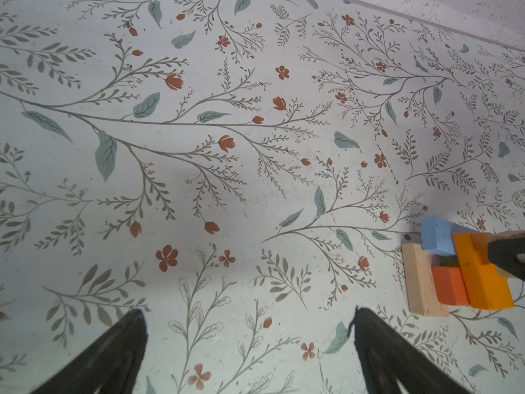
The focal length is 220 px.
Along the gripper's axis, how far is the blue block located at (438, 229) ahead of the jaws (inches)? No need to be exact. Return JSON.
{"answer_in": 4}
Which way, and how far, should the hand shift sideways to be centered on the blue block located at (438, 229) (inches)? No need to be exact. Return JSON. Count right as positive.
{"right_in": 7}
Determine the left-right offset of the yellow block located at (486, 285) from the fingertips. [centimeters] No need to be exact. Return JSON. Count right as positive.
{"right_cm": 19}
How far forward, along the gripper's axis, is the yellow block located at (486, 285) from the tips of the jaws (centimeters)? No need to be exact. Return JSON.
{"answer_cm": 7}
